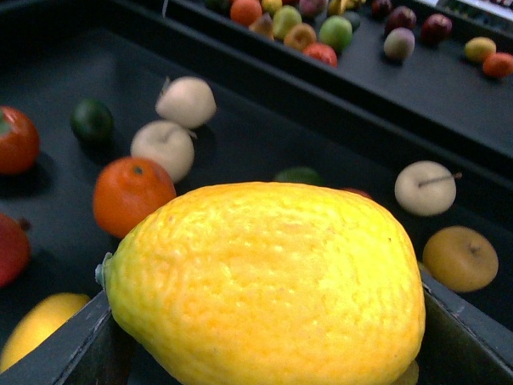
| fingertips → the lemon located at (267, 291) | 0.036 m |
